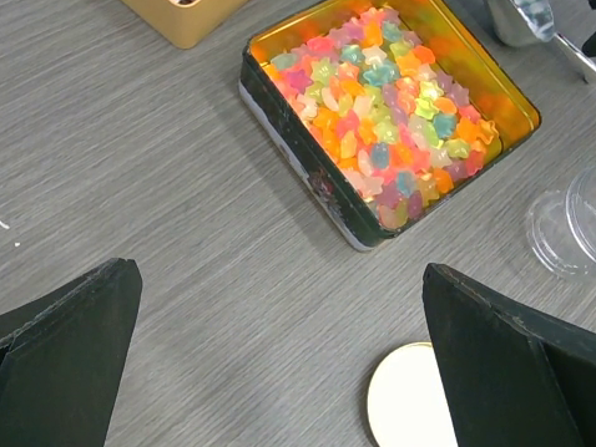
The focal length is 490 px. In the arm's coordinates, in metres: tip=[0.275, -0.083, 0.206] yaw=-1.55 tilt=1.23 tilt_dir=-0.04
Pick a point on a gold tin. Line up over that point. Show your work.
Gold tin: pixel (185, 24)
Spot straight below the gripper: (234, 335)
Error right in the picture ≈ -0.046 m
Error up in the picture ≈ 0.218 m
Picture right, in the arm's axes = (cos(yaw), sin(yaw)) = (cos(-1.55), sin(-1.55)) = (0.021, -1.000)
Picture up, in the arm's axes = (-sin(yaw), cos(yaw)) = (1.000, 0.021)
Move = error right × picture right + error up × picture up = -0.046 × (0.021, -1.000) + 0.218 × (1.000, 0.021) = (0.217, 0.051) m
New position = tip + move = (0.275, -0.083) + (0.217, 0.051) = (0.492, -0.032) m
Distance to move = √(0.217² + 0.051²) = 0.223 m
Already lined up (within 0.02 m)? 0.223 ≥ 0.02, so no
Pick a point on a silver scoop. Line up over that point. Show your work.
Silver scoop: pixel (520, 9)
Spot straight below the gripper: (234, 335)
Error right in the picture ≈ 0.222 m
Error up in the picture ≈ 0.259 m
Picture right, in the arm's axes = (cos(yaw), sin(yaw)) = (cos(-1.55), sin(-1.55)) = (0.021, -1.000)
Picture up, in the arm's axes = (-sin(yaw), cos(yaw)) = (1.000, 0.021)
Move = error right × picture right + error up × picture up = 0.222 × (0.021, -1.000) + 0.259 × (1.000, 0.021) = (0.264, -0.217) m
New position = tip + move = (0.275, -0.083) + (0.264, -0.217) = (0.539, -0.300) m
Distance to move = √(0.264² + (-0.217)²) = 0.342 m
Already lined up (within 0.02 m)? 0.342 ≥ 0.02, so no
